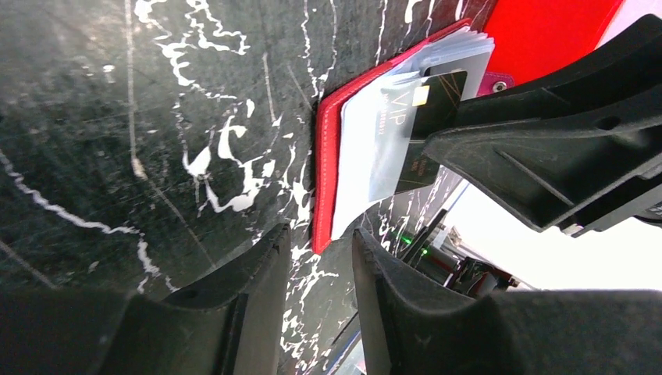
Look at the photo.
Taking depth into account, the spot at pixel x=562, y=143 and the spot at pixel x=652, y=154 are 33 mm apart.
Going straight from the spot at pixel x=384, y=283 to the spot at pixel x=343, y=184 covers 101 mm.
The camera sees the spot at pixel x=507, y=266 at a depth of 832 mm.
Of the spot at pixel x=179, y=355 and the spot at pixel x=652, y=154, the camera is closer to the spot at pixel x=179, y=355.
The camera depth at the spot at pixel x=384, y=283 is 82 mm.
